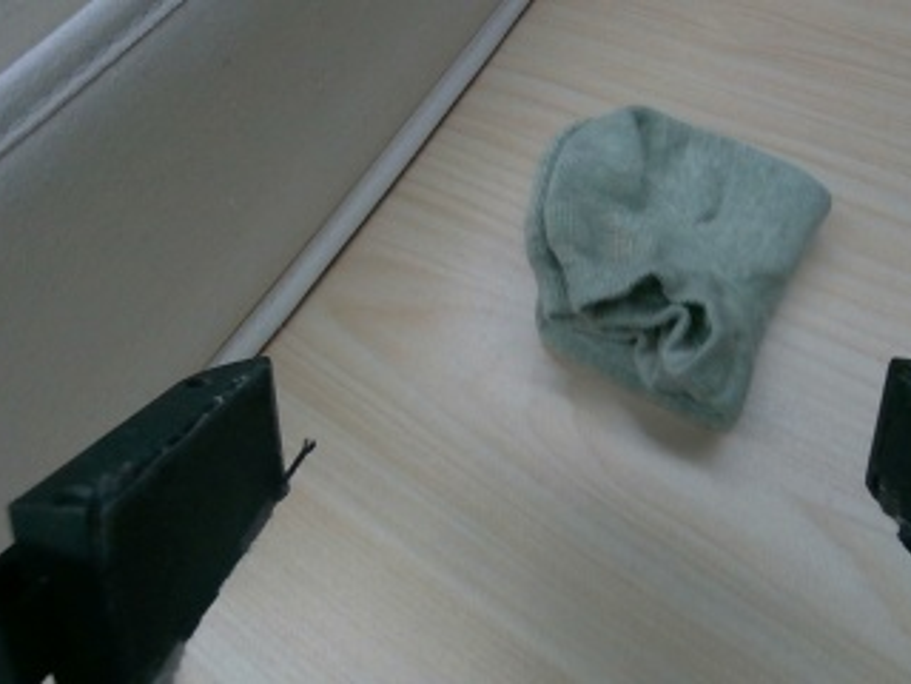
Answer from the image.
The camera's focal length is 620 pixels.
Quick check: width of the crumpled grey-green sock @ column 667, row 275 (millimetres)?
about 77 mm

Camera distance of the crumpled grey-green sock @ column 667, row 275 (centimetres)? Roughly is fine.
about 16 cm

